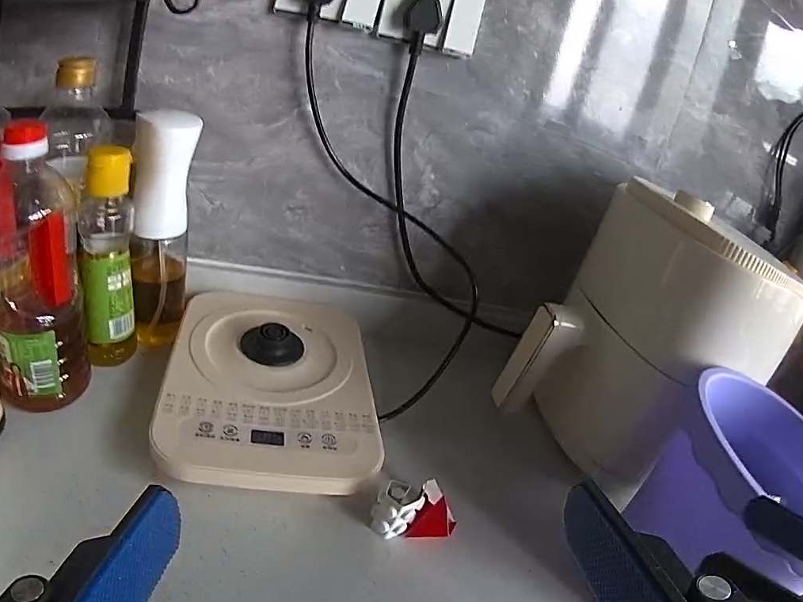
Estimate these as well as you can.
Which way should the beige induction cooker be pushed to move it toward the middle of the photo, left or right? -> right
From the viewpoint of someone facing the lens, which side is the beige induction cooker on when compared to the crumpled white wrapper, left or right? -> right
When handing tools across in bottom-to-top image order, which of the crumpled white wrapper or the beige induction cooker passes over first? -> the crumpled white wrapper
